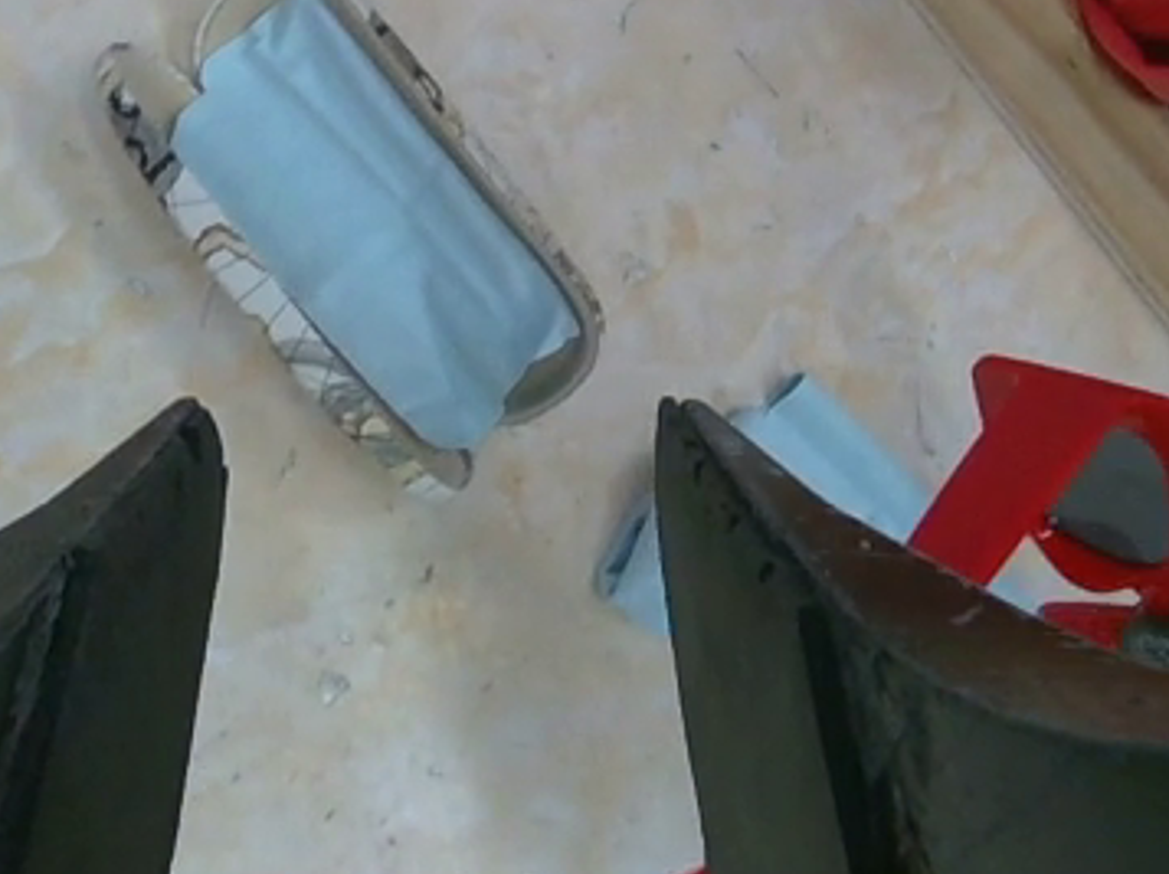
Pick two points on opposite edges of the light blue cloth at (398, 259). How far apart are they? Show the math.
Physical size: about 13.9 cm
Opposite edges: (223, 45), (507, 392)
Apparent size = sqrt((507 - 223)^2 + (392 - 45)^2) = 448 px
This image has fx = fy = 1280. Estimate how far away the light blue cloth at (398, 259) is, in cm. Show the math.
Depth = focal length * physical size / apparent size = 1280 * 13.9 / 448 = 39.7 cm
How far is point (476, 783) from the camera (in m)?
0.37
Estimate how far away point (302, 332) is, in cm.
34.0
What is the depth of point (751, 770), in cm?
10.2
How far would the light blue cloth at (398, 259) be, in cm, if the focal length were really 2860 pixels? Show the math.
Depth = focal length * physical size / apparent size = 2860 * 13.9 / 448 = 88.7 cm
